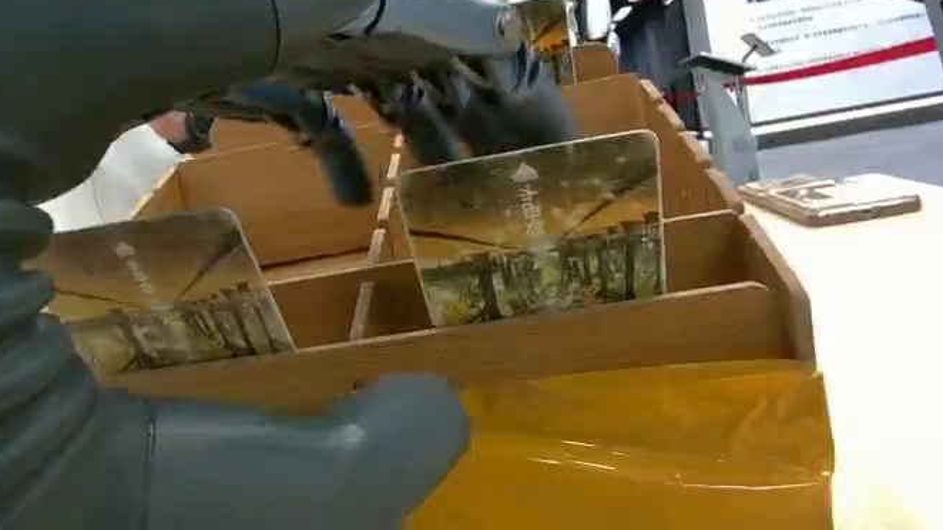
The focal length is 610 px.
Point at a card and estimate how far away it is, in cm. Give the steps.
Location: (532, 222)
Opposite edges: (412, 249), (660, 211)
Size in pixels = √((660 − 412)² + (249 − 211)²) = 251 px
True size ≈ 5.5 cm
Depth = focal length × true size / size in pixels = 610 × 5.5 / 251 = 13.4 cm
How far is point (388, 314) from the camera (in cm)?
16.9
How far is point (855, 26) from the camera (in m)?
3.977
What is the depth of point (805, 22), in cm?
408.0
